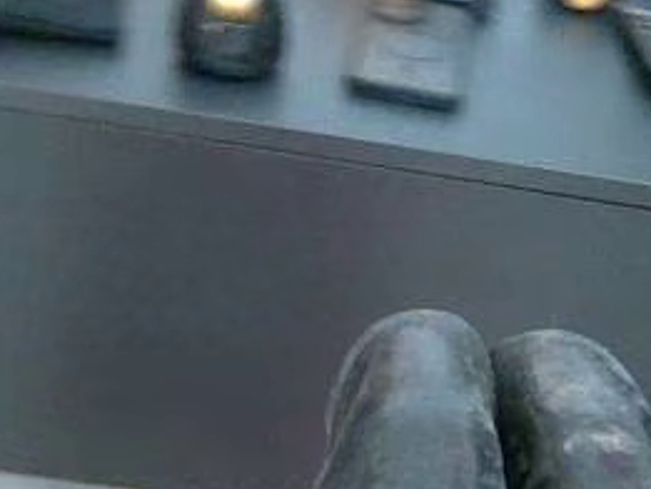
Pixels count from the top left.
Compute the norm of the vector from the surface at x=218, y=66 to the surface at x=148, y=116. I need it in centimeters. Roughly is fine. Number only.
7
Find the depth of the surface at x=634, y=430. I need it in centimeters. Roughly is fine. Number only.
7
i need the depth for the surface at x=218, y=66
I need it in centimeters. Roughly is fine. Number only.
62
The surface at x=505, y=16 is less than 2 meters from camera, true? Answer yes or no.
Yes.
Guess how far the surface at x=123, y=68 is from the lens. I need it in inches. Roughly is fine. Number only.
24
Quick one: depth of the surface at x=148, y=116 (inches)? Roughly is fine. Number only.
23
